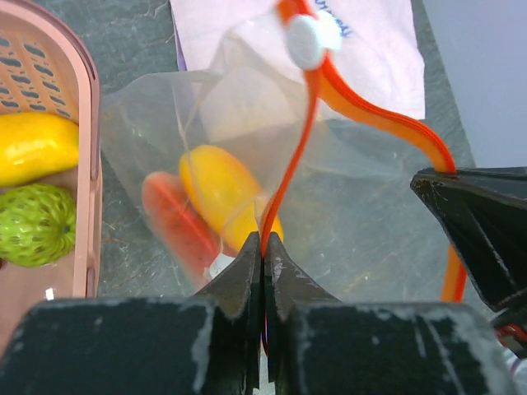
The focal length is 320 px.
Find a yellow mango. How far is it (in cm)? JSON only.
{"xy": [222, 189], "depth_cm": 32.6}
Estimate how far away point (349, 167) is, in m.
0.485
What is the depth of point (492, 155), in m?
0.585
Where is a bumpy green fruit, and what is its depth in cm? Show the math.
Pixel: (37, 211)
Opposite edges: (37, 183), (37, 265)
Size in the image = 265 − 183 = 82 px
Real size ≈ 7.2 cm
Distance from the camera = focal length × real size / size in the image = 320 × 7.2 / 82 = 28.1 cm
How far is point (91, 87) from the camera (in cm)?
21.5
